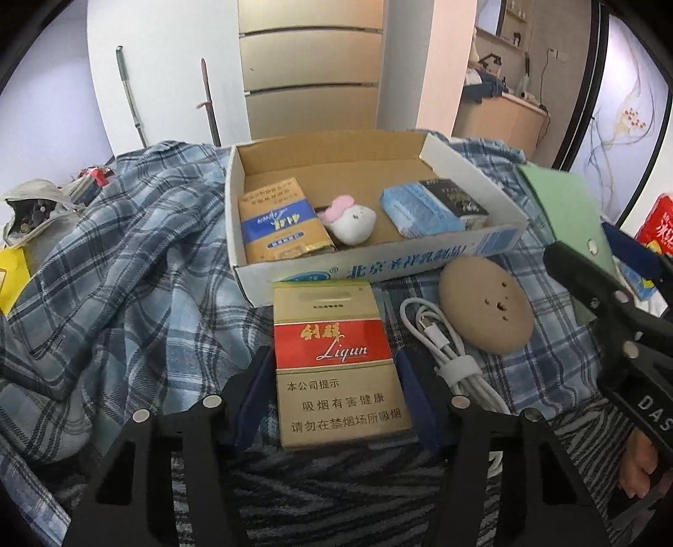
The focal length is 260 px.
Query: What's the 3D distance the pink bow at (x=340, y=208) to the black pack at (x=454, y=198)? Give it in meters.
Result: around 0.113 m
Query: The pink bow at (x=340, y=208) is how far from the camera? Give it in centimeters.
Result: around 18.4 cm
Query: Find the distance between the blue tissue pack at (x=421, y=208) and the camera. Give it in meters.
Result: around 0.192 m
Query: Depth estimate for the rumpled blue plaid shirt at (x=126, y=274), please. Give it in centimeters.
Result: around 14.6 cm
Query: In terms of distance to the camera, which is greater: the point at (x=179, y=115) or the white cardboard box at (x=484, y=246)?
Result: the point at (x=179, y=115)
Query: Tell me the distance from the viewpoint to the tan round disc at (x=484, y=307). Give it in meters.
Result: around 0.148 m
